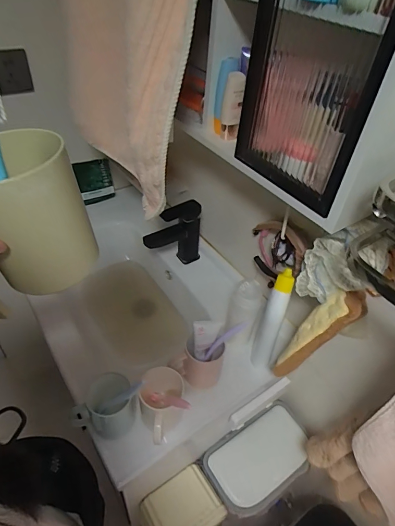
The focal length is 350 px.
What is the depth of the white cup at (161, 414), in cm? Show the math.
Opposite edges: (162, 366), (158, 445)
Actual span ≈ 13.9 cm
Span in the image = √((162 - 158)² + (445 - 366)²) = 79 px
Distance from the camera = focal length × actual span / span in the image = 350 × 13.9 / 79 = 61.6 cm
